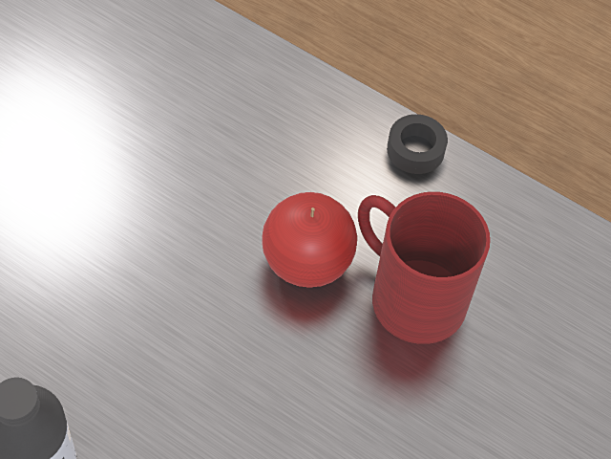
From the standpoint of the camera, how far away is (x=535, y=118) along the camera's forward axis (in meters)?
2.233

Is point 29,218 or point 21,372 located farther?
point 29,218

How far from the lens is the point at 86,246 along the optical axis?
1017mm

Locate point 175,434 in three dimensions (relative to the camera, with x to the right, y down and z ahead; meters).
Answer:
(-0.101, 0.158, 0.932)

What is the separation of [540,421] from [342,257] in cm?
20.3

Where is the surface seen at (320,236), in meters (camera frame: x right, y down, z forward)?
(0.012, 0.006, 0.953)

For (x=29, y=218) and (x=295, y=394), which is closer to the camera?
(x=295, y=394)

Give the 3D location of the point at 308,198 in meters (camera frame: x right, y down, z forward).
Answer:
(0.003, -0.025, 0.972)

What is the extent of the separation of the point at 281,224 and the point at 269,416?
151mm

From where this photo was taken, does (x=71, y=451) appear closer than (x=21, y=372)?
Yes

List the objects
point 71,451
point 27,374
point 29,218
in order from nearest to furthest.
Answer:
1. point 71,451
2. point 27,374
3. point 29,218

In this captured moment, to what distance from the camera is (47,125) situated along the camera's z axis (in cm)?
108.1

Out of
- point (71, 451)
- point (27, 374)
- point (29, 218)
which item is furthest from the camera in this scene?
point (29, 218)

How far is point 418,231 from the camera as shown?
982mm

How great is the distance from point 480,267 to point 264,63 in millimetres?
334

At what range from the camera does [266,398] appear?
95.2cm

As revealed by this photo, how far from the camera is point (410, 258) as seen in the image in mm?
1018

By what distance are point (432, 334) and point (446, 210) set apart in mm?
101

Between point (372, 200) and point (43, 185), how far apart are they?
29.6 cm

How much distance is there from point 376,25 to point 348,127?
4.183 ft

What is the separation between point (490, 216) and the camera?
1.054 metres

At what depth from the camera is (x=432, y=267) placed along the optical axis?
1.019 m

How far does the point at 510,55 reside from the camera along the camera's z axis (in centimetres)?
231.0
